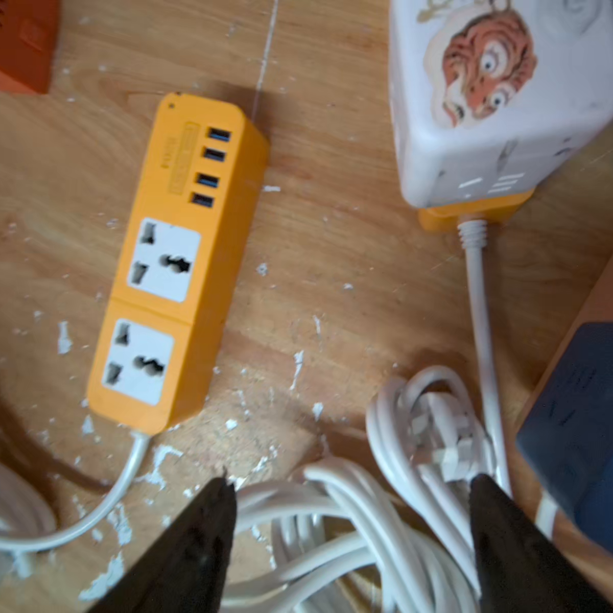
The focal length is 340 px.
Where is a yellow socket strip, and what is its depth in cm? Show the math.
Position in the image: (208, 149)
Opposite edges: (136, 428), (221, 102)
Size in the image = √((221 − 136)² + (428 − 102)²) = 337 px
Actual size ≈ 15.8 cm
Depth = focal length × actual size / size in the image = 340 × 15.8 / 337 = 15.9 cm
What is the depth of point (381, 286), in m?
0.186
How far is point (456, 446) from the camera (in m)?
0.145
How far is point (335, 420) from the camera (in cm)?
18.9
